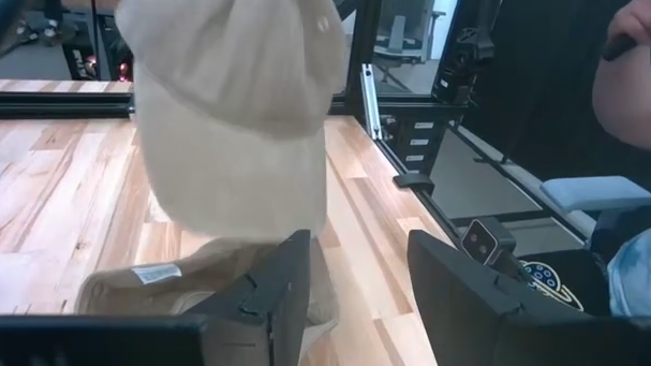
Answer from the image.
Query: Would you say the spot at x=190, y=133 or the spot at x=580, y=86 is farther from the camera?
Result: The spot at x=580, y=86 is further away.
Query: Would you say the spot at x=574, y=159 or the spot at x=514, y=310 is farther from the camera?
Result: The spot at x=574, y=159 is further away.
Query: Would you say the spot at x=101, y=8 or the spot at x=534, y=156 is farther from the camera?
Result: The spot at x=534, y=156 is further away.
